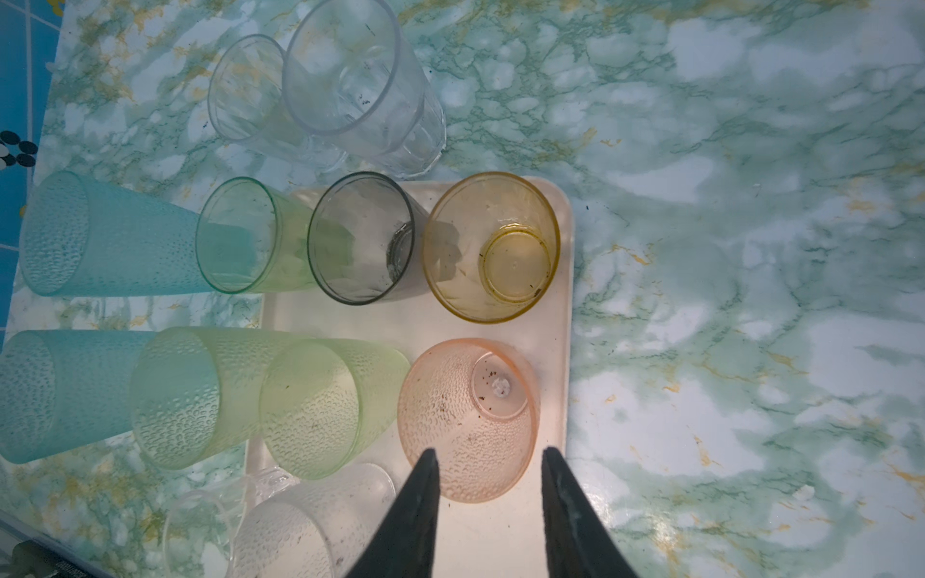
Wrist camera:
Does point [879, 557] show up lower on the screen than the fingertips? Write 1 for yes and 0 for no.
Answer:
1
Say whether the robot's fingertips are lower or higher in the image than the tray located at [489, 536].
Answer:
higher
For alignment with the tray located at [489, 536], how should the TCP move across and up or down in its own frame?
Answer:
0.002 metres right; 0.168 metres down
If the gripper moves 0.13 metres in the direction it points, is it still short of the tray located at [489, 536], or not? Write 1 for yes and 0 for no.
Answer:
0
